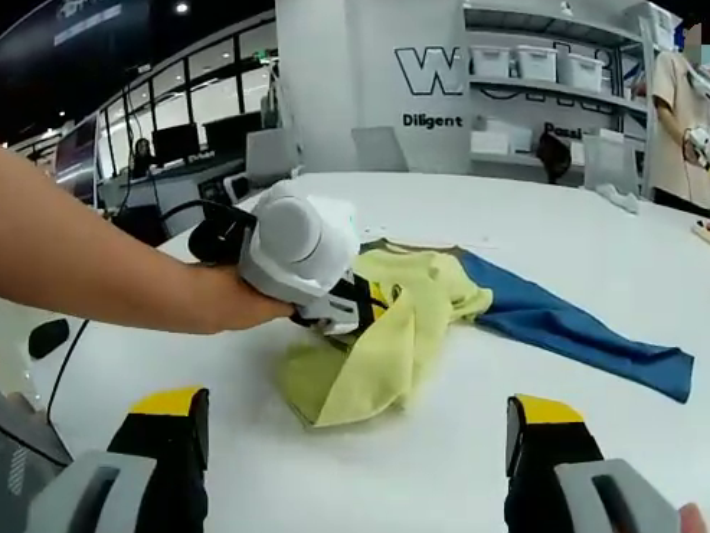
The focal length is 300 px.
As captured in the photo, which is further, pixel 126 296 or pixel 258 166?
pixel 258 166

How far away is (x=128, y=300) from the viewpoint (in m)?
0.161

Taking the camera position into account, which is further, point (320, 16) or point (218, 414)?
point (320, 16)

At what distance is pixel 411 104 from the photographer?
93.42 inches

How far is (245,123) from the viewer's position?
3074 millimetres

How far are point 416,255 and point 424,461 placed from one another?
30.8 centimetres

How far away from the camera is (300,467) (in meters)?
0.191

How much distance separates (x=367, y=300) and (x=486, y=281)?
195 millimetres

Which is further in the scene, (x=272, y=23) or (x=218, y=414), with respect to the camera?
(x=272, y=23)

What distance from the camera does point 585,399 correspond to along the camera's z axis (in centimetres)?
20.3

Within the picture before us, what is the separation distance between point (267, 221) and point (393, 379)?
166mm

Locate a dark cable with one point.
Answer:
(72, 345)

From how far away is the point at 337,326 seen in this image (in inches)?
10.06

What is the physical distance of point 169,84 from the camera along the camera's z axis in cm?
342.2

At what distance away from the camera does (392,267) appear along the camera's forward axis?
0.448m

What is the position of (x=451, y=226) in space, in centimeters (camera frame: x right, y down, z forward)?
(19.4, -7.9, 58.8)

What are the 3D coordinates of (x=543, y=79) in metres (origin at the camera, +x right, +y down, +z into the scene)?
(1.249, -1.210, 1.432)

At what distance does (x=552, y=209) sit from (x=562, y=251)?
27.4 centimetres
